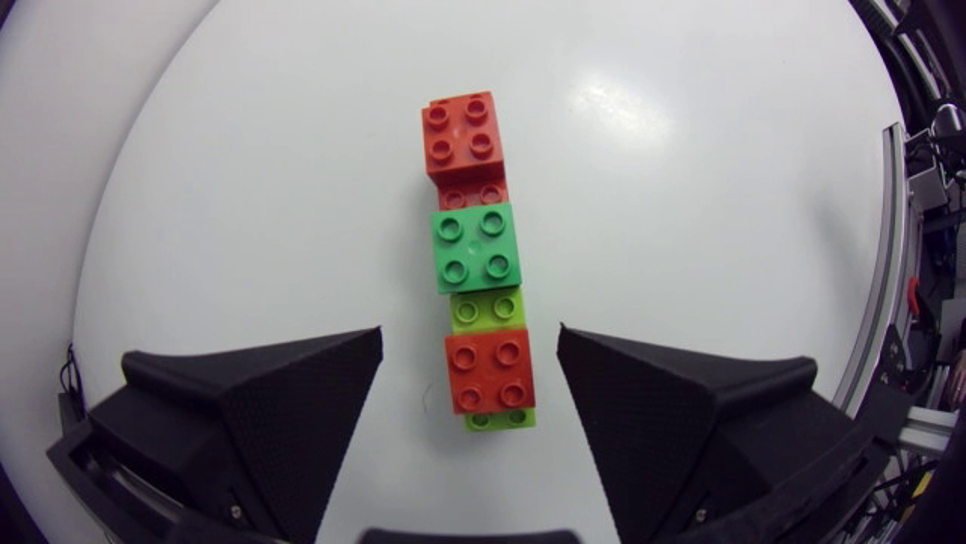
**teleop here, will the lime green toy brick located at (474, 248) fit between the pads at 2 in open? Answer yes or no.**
yes

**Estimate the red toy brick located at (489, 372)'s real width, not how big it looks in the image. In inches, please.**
1.3 in

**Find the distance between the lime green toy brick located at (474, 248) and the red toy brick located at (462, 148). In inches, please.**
1.6 in

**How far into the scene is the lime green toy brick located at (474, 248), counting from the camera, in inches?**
5.0 in

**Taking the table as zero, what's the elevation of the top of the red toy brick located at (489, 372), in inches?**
2.9 in

